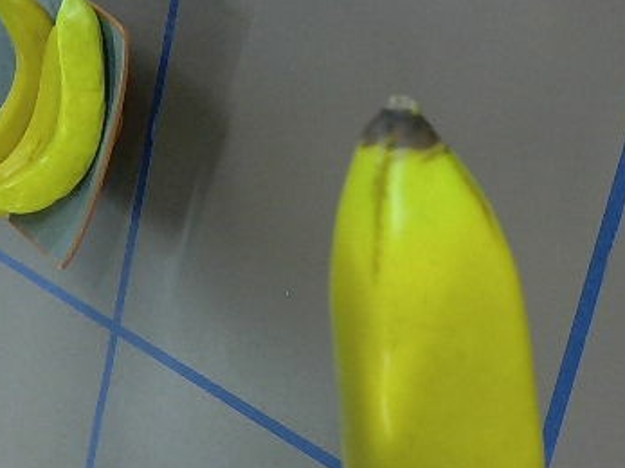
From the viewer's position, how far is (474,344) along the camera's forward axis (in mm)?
139

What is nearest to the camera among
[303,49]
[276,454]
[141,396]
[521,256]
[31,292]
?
[521,256]

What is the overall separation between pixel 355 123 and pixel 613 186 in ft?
0.617

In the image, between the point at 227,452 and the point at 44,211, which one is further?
the point at 44,211

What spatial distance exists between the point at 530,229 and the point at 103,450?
47.1 cm

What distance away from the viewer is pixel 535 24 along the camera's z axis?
47.9cm

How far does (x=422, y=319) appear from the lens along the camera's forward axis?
0.138 meters

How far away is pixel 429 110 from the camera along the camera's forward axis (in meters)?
0.533

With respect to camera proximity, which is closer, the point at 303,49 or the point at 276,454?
the point at 303,49

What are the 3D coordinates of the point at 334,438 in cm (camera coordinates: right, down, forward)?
(1.6, 14.5, 60.5)

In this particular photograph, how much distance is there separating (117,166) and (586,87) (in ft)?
1.418

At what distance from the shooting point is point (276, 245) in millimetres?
629

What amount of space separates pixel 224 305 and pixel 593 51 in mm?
350

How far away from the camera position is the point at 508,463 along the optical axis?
0.471 ft

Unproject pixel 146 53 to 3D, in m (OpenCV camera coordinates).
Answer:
(-0.140, -0.154, 0.710)

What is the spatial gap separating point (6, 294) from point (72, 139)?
0.263 metres

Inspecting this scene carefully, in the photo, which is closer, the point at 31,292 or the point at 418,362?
the point at 418,362

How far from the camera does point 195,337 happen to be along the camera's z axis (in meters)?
0.693

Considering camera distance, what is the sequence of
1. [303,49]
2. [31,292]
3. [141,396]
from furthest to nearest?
[31,292], [141,396], [303,49]

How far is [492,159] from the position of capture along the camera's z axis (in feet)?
1.658

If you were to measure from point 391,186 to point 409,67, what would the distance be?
41.7 centimetres

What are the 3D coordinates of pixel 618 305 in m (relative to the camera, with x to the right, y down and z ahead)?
(0.173, 0.040, 0.460)

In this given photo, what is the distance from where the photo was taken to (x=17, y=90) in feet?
2.349
